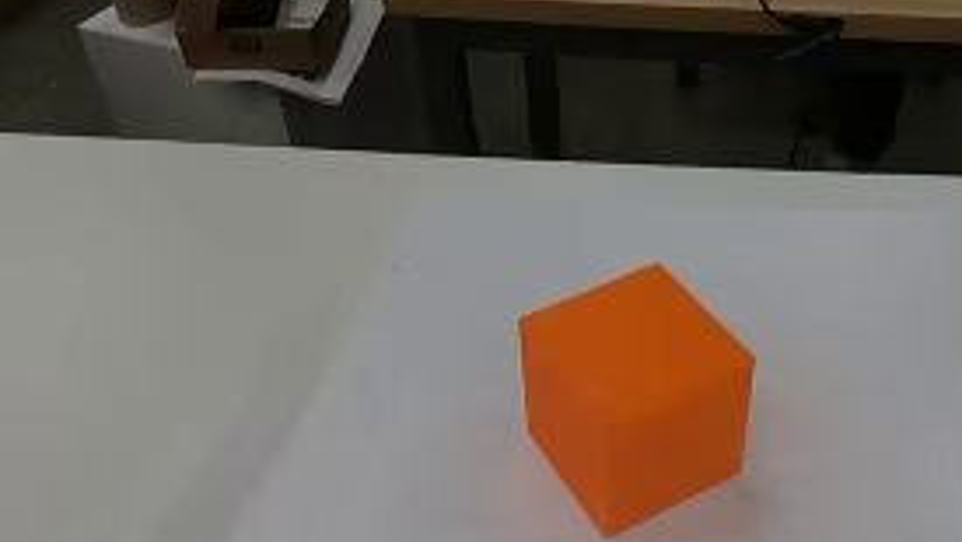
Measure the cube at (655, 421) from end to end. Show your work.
True span: about 6.8 cm
Opposite edges: (590, 290), (692, 493)
Span in pixels = sqrt((692 - 590)^2 + (493 - 290)^2) = 227 px
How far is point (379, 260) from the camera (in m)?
0.690
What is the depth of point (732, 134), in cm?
245.4
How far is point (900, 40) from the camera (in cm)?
118.9
